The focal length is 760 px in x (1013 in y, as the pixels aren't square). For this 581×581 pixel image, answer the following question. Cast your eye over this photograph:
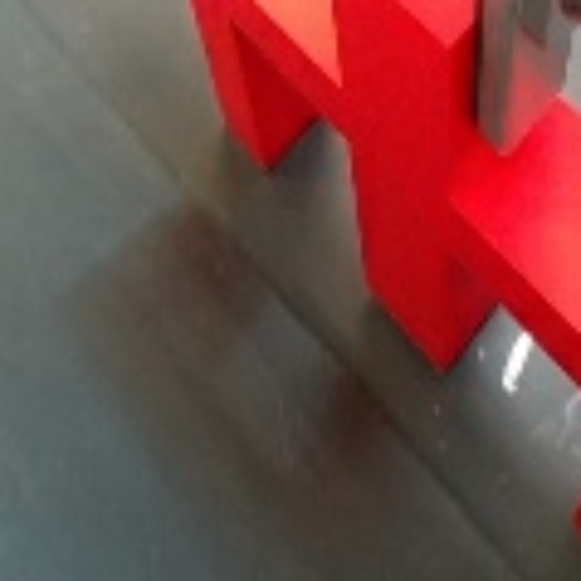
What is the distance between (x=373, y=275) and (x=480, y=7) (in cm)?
9.5

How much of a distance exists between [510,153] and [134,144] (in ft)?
0.411

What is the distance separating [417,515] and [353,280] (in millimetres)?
54

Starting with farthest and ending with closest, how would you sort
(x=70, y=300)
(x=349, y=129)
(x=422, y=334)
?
(x=70, y=300), (x=422, y=334), (x=349, y=129)

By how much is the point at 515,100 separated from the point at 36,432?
14.6 centimetres

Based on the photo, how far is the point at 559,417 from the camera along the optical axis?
0.668 ft

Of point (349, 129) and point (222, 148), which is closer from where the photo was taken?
point (349, 129)

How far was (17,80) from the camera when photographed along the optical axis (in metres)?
0.250

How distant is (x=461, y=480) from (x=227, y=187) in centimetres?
9.7

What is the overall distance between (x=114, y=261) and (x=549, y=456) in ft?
0.424

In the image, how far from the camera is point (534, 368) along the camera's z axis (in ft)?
0.685

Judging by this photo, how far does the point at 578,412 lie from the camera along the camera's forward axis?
0.203m

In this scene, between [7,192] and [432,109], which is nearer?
[432,109]

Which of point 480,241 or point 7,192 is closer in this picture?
point 480,241

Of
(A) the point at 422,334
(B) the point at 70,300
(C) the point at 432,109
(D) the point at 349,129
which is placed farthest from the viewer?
(B) the point at 70,300

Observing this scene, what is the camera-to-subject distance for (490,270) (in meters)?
0.157

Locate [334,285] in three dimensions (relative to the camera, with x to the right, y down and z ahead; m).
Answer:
(0.013, -0.001, 0.225)

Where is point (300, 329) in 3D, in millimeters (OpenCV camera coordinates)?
(3, 8, 218)

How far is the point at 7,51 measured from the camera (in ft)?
0.836

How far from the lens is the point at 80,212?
0.769ft

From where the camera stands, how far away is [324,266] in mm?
227

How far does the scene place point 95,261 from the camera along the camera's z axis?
0.230 meters

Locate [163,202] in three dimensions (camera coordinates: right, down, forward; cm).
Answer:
(-3.7, -2.0, 23.3)
